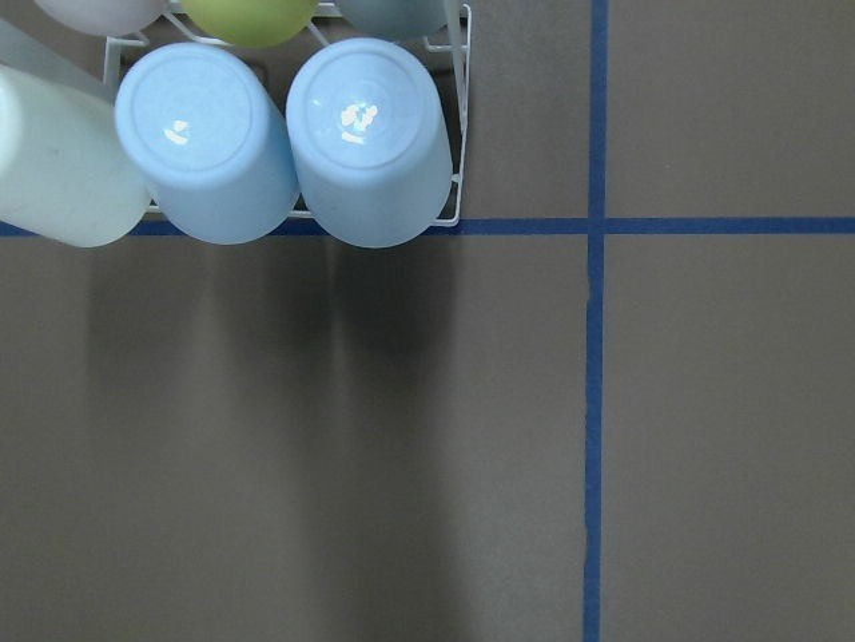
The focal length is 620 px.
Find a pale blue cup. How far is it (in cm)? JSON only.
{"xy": [201, 126], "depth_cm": 23.6}
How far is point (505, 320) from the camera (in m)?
0.379
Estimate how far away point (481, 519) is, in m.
0.378
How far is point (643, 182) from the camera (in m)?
0.373
